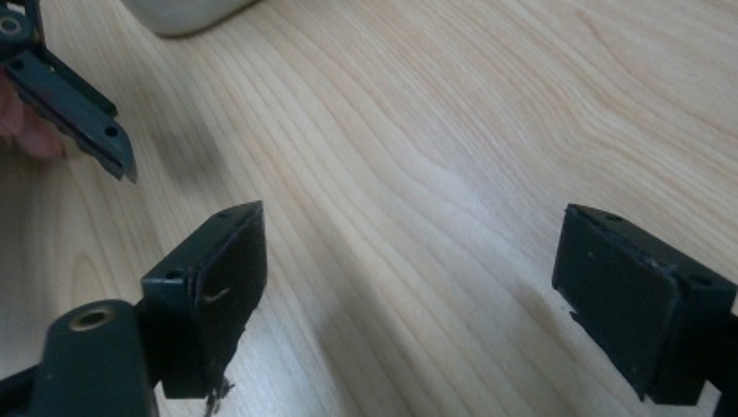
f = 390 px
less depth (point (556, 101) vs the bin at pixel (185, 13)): Point (556, 101).
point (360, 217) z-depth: 135 mm.
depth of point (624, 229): 77 mm.
